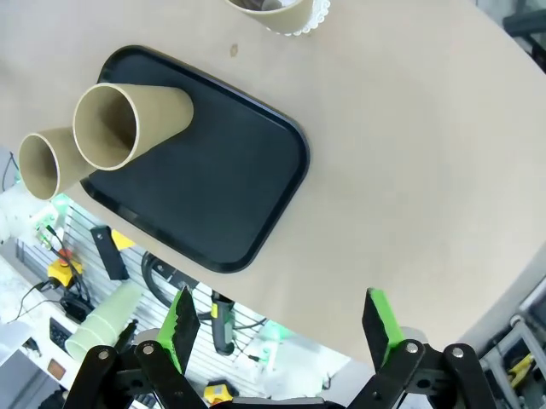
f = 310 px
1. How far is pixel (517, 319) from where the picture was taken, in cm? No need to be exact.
136cm
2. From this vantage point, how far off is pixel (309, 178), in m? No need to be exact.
0.41m
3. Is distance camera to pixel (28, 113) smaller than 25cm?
no
